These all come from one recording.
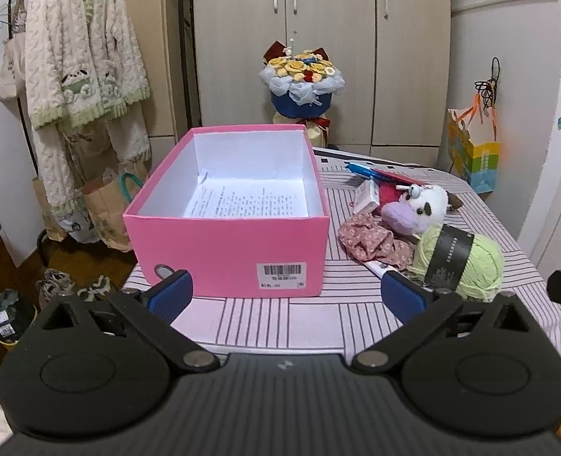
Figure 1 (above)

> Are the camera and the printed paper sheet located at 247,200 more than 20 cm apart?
yes
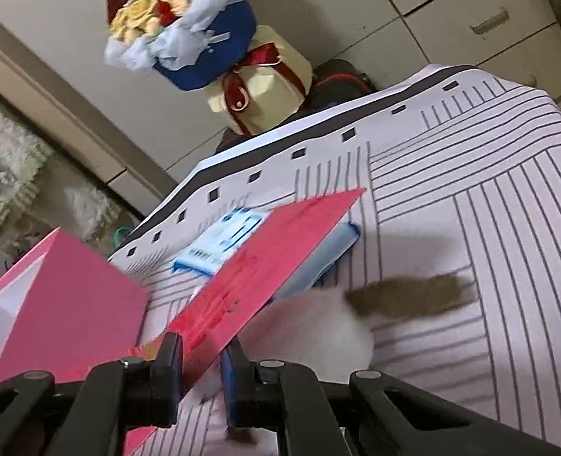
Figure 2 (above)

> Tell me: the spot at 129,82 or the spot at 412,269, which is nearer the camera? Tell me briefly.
The spot at 412,269, it seems.
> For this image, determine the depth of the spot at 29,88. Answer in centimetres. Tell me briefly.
Somewhere near 106.1 cm.
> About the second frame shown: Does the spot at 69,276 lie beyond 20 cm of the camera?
yes
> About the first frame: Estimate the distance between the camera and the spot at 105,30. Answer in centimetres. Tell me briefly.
Roughly 80.6 cm.
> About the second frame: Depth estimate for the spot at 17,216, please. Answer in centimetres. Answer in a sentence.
It's about 103.7 cm away.
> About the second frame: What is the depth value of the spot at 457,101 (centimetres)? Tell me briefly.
29.9 cm or so.
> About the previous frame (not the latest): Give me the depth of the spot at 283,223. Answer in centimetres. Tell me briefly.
Approximately 27.0 cm.
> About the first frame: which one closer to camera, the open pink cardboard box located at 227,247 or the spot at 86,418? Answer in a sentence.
That would be the spot at 86,418.
